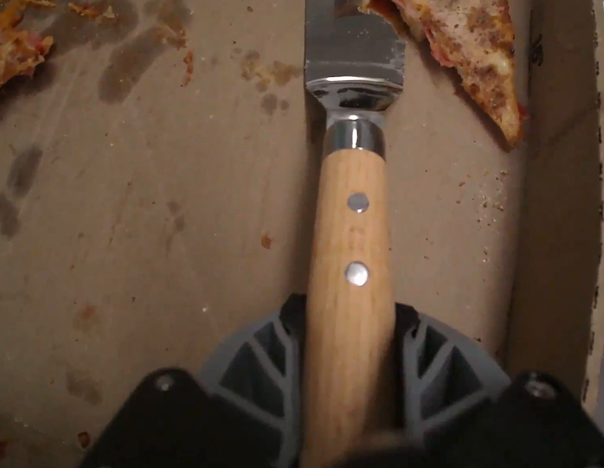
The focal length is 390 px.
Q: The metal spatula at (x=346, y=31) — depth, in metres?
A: 0.15 m.
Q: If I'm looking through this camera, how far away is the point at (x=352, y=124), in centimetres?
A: 14 cm.
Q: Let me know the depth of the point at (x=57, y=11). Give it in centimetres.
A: 18 cm.
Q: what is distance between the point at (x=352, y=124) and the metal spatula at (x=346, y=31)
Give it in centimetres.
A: 5 cm.
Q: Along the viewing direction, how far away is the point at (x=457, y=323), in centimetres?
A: 13 cm.
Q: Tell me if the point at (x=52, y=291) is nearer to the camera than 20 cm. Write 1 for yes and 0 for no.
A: 1
